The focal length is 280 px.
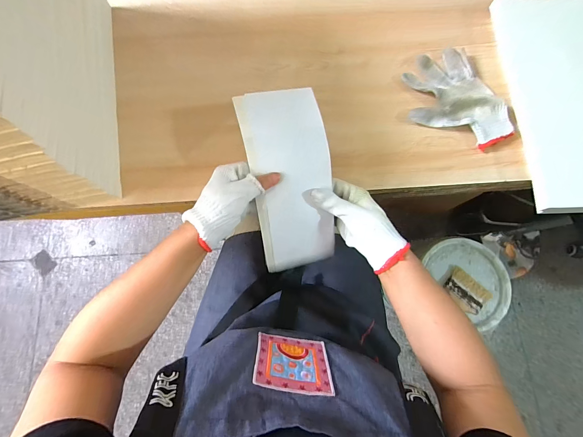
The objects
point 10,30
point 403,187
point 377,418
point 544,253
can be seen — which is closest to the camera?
point 377,418

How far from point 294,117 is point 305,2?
311mm

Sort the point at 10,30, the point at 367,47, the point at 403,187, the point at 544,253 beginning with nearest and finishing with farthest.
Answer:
1. the point at 10,30
2. the point at 403,187
3. the point at 367,47
4. the point at 544,253

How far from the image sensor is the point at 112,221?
4.033 feet

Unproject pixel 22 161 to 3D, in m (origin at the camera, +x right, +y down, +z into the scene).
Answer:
(-0.276, -0.059, 0.288)

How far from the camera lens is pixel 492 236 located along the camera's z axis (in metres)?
1.18

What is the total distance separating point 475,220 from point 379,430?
1114mm

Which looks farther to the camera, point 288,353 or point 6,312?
point 6,312

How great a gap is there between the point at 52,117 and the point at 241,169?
0.708 feet

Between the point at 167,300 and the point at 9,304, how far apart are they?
1.30 m

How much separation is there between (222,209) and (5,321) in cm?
141.2

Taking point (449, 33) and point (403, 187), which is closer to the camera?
point (403, 187)

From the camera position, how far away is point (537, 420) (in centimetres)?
108.4

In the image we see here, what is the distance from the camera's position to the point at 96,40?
0.45 m

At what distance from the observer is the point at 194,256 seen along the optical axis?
33.8 cm

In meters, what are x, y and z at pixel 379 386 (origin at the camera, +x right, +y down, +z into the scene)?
(0.089, 0.170, 0.285)

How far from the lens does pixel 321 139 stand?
0.37m

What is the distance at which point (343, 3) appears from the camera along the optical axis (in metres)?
0.52

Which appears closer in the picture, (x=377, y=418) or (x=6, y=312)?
(x=377, y=418)

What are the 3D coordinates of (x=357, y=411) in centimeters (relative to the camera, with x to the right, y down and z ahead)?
(6.0, 17.7, 25.8)

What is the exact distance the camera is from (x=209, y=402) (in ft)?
0.79

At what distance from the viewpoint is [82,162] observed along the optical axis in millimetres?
354

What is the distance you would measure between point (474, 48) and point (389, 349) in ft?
1.83
